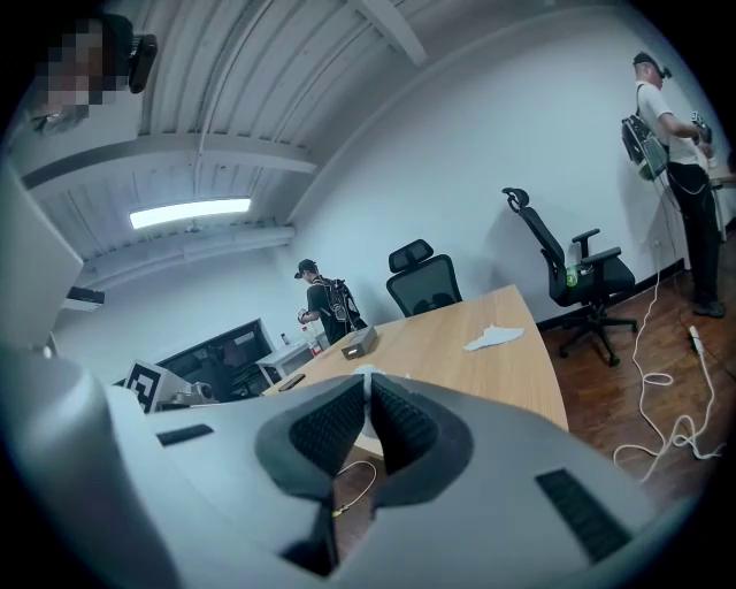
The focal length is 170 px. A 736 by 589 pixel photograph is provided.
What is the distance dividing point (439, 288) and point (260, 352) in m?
2.819

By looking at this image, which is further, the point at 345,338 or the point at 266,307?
the point at 266,307

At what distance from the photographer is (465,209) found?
132.4 centimetres

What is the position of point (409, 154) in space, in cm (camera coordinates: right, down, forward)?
(42.5, -131.4, 140.9)

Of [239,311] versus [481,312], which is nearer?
[481,312]

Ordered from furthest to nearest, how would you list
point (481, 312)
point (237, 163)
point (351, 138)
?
point (351, 138), point (237, 163), point (481, 312)

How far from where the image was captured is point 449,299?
119.7 centimetres

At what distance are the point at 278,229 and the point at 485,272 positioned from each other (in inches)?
113.11

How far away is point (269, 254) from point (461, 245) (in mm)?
3035

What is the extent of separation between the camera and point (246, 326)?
2.417 meters

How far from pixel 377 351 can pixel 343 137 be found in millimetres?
2195

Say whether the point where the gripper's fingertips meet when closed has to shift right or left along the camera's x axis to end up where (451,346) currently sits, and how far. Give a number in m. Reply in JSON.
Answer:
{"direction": "right", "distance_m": 0.281}

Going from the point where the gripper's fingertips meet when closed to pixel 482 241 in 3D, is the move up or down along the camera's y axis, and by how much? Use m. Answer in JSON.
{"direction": "up", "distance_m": 0.481}

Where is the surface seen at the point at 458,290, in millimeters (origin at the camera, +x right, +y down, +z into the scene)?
(671, 2, 1180)

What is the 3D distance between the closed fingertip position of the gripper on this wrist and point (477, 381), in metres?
0.359

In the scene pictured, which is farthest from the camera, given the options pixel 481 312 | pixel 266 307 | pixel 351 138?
pixel 266 307

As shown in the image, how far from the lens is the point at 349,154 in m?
1.752

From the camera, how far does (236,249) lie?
2.171 m

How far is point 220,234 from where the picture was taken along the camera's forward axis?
1918 mm

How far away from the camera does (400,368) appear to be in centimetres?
54.1

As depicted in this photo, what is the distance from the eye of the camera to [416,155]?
1378mm

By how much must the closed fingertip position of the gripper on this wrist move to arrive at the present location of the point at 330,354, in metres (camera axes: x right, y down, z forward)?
(-0.220, 0.361, 0.955)

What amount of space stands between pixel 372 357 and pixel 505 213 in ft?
4.973

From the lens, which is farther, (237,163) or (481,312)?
(237,163)

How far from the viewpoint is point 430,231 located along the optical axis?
1558 mm

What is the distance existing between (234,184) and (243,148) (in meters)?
0.715

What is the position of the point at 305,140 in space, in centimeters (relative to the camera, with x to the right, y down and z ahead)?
(-75.1, -184.7, 169.1)
